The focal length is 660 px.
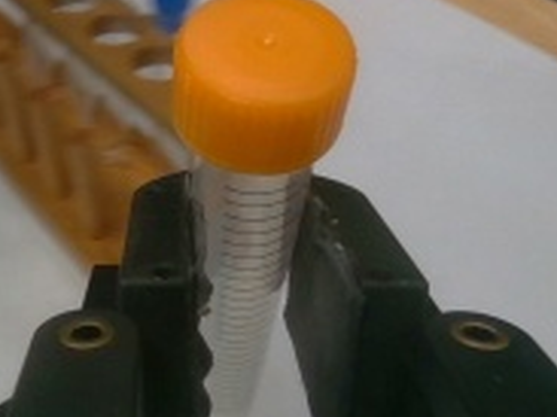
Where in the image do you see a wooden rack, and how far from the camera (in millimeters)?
[38,120], 255 millimeters

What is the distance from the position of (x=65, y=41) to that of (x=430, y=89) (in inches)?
8.64

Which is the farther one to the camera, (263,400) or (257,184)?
(263,400)

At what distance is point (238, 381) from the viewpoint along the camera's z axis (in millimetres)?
118

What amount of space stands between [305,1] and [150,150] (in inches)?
10.00

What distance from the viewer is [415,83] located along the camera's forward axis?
39.7cm

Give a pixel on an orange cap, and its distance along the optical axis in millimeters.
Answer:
[263,86], 59 millimeters

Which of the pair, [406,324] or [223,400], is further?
[223,400]

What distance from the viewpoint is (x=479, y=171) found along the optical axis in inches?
13.84

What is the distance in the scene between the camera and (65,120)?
0.823ft

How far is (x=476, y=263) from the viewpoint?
311 mm

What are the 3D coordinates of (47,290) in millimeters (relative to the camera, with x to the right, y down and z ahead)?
(-99, 35, 272)

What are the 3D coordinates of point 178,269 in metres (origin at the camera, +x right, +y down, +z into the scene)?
(-0.012, 0.007, 0.075)

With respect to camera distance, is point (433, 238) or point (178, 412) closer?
point (178, 412)

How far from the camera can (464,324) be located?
3.00 inches

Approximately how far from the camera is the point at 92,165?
9.65 inches

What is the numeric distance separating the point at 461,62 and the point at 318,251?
0.355 m

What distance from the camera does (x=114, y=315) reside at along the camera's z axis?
72 millimetres
